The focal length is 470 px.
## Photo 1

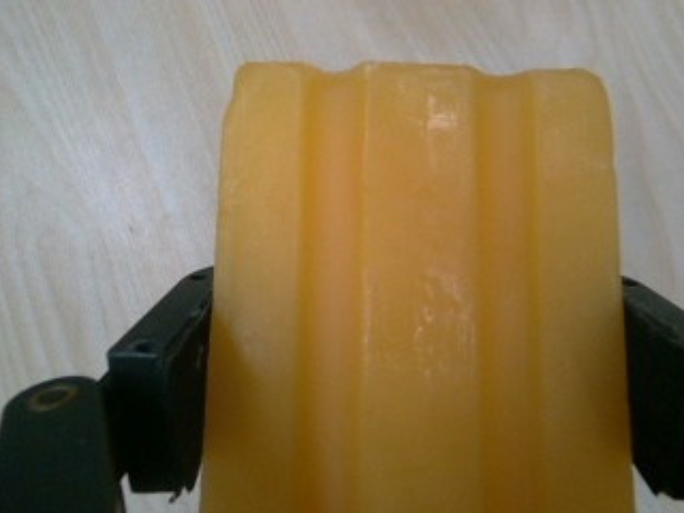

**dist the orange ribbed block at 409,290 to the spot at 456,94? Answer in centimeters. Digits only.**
3.4

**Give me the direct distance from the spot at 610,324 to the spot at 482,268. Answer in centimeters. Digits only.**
2.3

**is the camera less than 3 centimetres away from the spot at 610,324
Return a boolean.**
False

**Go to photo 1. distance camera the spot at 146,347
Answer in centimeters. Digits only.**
6.6

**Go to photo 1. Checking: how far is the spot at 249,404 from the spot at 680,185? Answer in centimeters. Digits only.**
14.9

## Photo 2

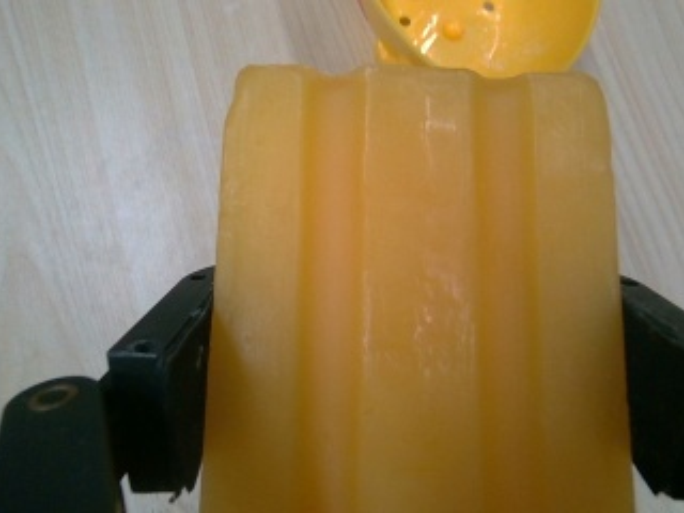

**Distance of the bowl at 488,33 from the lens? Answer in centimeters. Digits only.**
18.4

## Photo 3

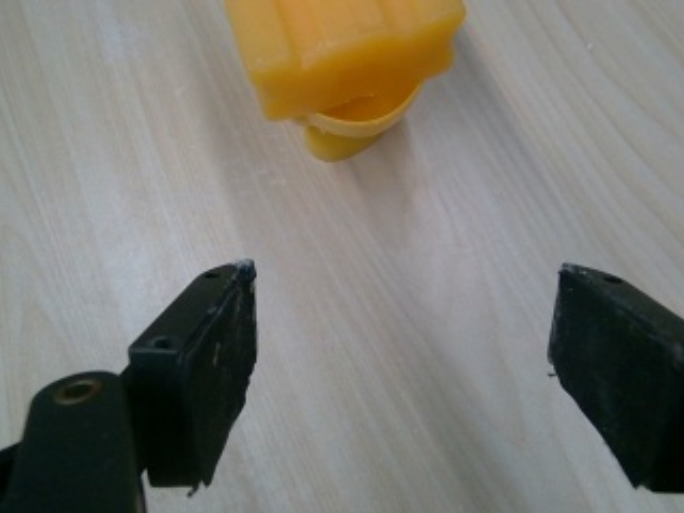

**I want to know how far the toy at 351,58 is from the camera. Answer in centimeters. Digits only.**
14.3

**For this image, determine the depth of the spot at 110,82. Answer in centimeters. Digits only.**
24.9

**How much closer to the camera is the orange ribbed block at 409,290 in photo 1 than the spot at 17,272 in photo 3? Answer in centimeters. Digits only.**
14.8

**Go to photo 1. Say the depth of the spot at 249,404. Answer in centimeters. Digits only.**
7.3

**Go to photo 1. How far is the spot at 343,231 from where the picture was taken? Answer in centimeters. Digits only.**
7.5

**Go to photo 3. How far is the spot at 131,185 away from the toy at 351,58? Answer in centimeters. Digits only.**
13.9

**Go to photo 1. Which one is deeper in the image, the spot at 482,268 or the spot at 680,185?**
spot at 680,185

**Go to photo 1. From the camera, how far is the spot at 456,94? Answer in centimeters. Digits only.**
7.8

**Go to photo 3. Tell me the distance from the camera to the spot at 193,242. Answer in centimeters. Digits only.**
21.8

